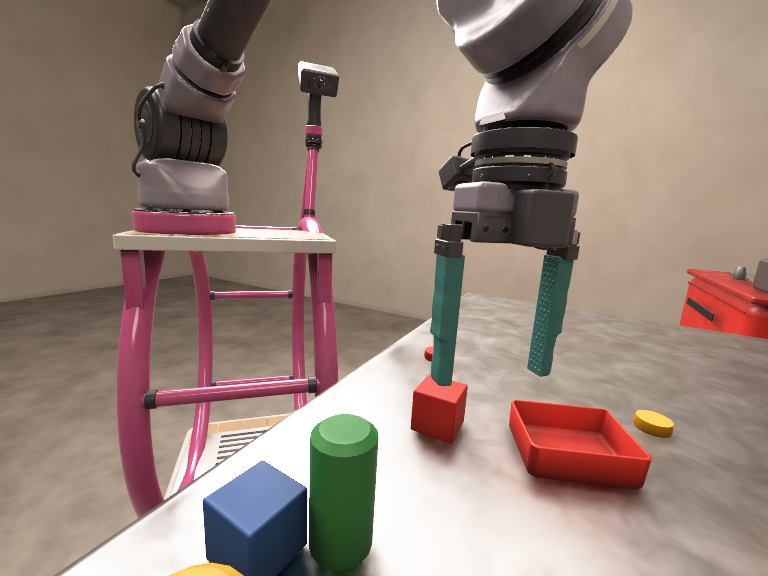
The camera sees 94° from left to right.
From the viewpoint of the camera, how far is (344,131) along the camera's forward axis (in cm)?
368.8

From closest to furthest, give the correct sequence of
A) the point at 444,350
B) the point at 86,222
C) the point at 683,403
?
the point at 444,350
the point at 683,403
the point at 86,222

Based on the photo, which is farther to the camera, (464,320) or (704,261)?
(704,261)

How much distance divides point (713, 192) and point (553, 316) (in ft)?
10.200

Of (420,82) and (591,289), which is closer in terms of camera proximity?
(591,289)

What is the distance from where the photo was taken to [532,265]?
307.0cm

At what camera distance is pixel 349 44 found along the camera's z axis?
3507 mm

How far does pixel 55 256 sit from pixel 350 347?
3363 mm

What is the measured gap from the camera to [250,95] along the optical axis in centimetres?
417.5

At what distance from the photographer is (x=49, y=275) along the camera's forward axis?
370.1cm

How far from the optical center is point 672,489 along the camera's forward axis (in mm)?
344

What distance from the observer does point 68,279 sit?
3.847 meters

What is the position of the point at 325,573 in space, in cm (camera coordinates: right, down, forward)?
(-4.0, 19.6, 24.7)

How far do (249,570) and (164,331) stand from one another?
10.445 feet

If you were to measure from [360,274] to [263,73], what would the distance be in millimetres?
2520

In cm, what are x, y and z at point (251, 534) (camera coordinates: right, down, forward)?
(-8.0, 14.9, 21.8)

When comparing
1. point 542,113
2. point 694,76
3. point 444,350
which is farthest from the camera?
point 694,76

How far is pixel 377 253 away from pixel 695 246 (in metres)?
2.572

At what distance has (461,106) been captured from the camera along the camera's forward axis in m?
3.123

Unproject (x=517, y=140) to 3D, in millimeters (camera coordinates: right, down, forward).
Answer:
(83, -92, 225)

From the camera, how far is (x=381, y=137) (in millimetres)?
3512

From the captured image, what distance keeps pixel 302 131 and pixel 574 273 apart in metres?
3.079

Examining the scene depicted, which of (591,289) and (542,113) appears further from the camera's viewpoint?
(591,289)
